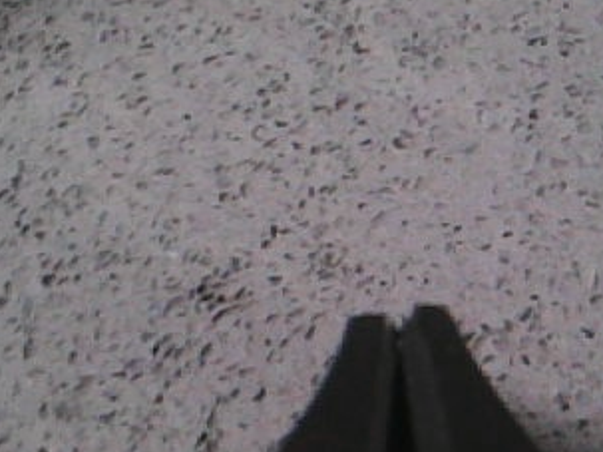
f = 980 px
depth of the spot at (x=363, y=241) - 182 millimetres
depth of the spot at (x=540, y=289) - 172 millimetres
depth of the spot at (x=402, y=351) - 102 millimetres
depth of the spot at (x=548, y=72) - 194 millimetres
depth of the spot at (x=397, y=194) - 186 millimetres
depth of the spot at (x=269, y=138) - 197 millimetres
